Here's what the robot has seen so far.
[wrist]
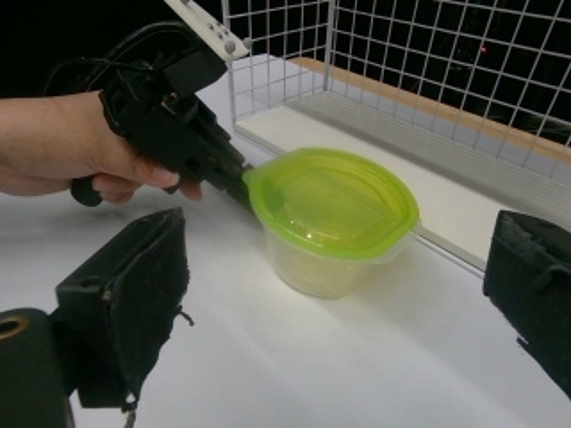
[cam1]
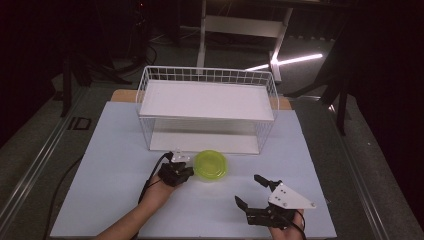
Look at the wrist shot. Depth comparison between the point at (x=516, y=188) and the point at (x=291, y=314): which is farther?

The point at (x=516, y=188) is the farther one.

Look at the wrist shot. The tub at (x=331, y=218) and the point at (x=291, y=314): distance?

3 inches or so.

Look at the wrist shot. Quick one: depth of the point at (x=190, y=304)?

Roughly 10 inches.

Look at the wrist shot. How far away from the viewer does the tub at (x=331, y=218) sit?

Around 10 inches.

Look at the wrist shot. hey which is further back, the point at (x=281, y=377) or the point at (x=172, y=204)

Looks like the point at (x=172, y=204).

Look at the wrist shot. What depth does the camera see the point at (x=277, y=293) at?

11 inches, roughly.

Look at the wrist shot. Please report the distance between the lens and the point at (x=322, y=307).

The camera is 10 inches from the point at (x=322, y=307).

